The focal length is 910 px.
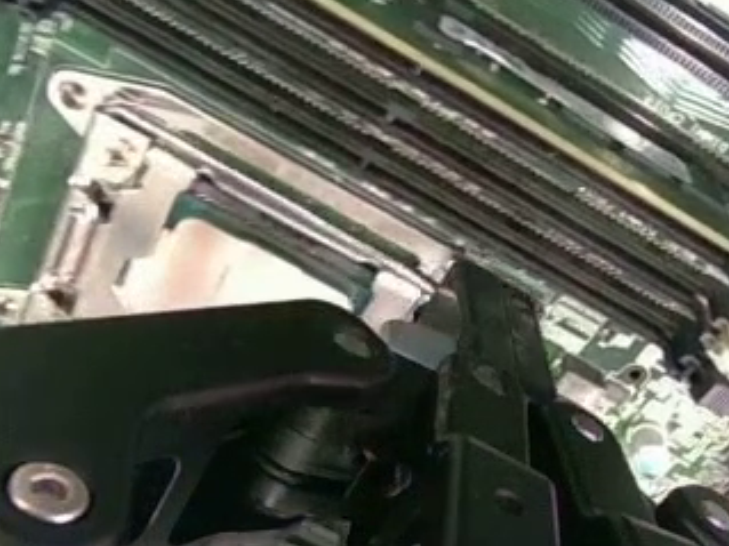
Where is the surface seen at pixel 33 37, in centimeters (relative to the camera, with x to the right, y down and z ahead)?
(-6.1, -4.3, 17.6)

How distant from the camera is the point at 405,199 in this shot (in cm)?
17.6

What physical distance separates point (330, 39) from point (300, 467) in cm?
8.5

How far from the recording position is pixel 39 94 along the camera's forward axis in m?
0.182

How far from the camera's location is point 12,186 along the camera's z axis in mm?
193

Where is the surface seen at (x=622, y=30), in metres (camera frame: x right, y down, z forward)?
(0.045, -0.041, 0.158)

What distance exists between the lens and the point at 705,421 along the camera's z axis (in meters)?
0.195

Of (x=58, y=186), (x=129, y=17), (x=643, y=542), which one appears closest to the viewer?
(x=643, y=542)

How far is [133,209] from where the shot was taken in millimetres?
183

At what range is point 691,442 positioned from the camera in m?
0.198

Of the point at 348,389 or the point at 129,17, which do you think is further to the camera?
the point at 129,17

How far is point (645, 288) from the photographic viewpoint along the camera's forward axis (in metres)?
0.181

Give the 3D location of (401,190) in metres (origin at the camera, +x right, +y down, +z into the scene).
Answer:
(0.007, -0.015, 0.175)

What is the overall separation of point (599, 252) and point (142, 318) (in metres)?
0.103

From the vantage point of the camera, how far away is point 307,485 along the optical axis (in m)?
0.107

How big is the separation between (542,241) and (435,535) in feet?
0.340

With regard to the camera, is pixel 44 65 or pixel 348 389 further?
pixel 44 65

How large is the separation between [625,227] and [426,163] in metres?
0.041

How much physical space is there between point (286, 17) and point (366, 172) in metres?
0.031

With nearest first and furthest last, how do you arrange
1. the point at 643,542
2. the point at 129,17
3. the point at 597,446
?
the point at 643,542 < the point at 597,446 < the point at 129,17

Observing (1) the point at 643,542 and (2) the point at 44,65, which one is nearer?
(1) the point at 643,542

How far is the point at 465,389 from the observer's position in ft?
0.389
